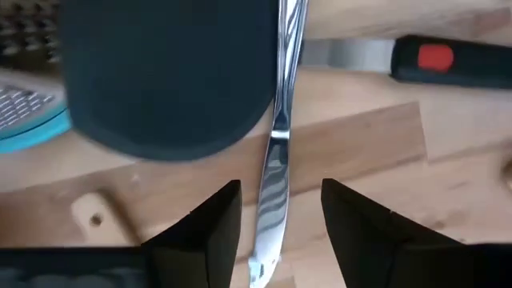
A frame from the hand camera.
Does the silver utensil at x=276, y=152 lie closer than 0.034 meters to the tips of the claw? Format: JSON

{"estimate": false}

